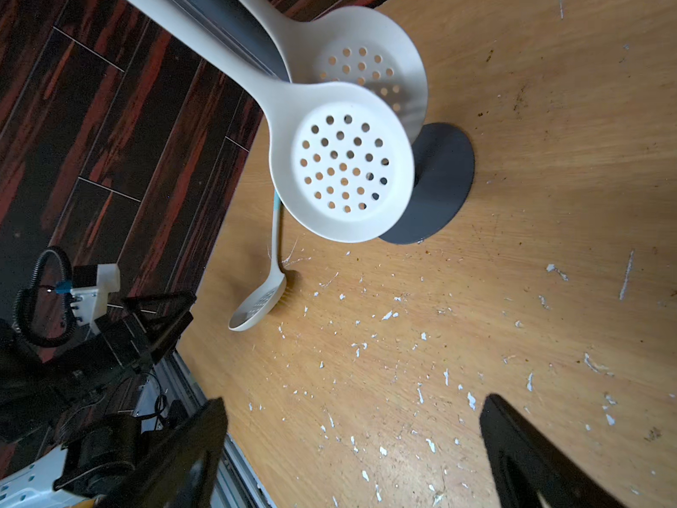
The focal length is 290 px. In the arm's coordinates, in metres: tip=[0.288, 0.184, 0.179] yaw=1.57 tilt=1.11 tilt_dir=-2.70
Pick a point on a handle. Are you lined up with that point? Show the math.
Handle: pixel (179, 28)
Where the gripper would land if lowered straight down: (502, 410)
Offset right in the picture ~ -0.054 m
Offset up in the picture ~ 0.168 m
Picture right, in the arm's axes = (cos(yaw), sin(yaw)) = (cos(1.57), sin(1.57)) = (0.001, 1.000)
Picture up, in the arm's axes = (-sin(yaw), cos(yaw)) = (-1.000, 0.001)
Move = offset right * picture right + offset up * picture up = -0.054 * (0.001, 1.000) + 0.168 * (-1.000, 0.001) = (-0.168, -0.054) m
New position = tip + move = (0.288, 0.184) + (-0.168, -0.054) = (0.120, 0.130) m
Length of the move = sqrt((-0.168)**2 + (-0.054)**2) = 0.176 m
Lined up (within 0.02 m)? 0.176 >= 0.02, so no
